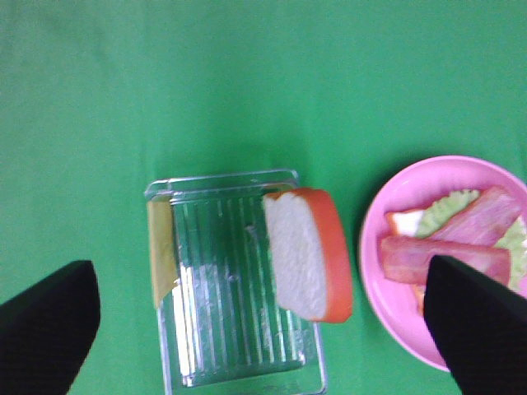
**Question:** Relative to the pink plate at 426,180, is the camera's pointing error a leftward one?
**Answer:** Yes

**Question:** Fill the blank with right or left so the sentence is correct for the camera view: 'The gripper is not to the ___ of the bacon strip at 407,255.'
**Answer:** Right

**Question:** To drag the pink plate at 426,180 toward the middle of the image, which side of it do you hold, right or left?
**Answer:** Left

**Question:** Measuring sideways from the bacon strip, which edge of the frame, right or left, could a ruler reach only in the longest distance?
**Answer:** Left

